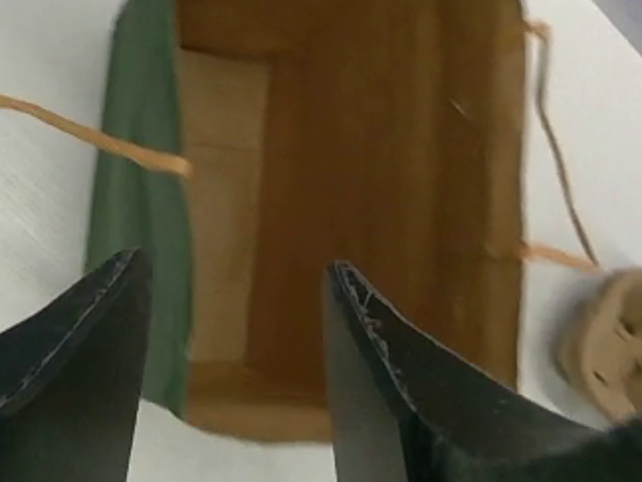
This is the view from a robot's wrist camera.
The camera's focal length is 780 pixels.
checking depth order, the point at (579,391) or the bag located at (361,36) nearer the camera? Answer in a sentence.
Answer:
Weighing the point at (579,391) against the bag located at (361,36) for camera distance, the nearer is the bag located at (361,36).
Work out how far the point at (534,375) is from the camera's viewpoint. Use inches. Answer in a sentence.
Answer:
From the look of it, the point at (534,375) is 23.0 inches from the camera.
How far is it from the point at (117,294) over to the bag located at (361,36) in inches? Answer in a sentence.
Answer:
In the real scene, the point at (117,294) and the bag located at (361,36) are separated by 11.6 inches, point to point.
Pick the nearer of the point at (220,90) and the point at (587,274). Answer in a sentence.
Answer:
Of the point at (587,274) and the point at (220,90), the one nearer the lens is the point at (220,90).
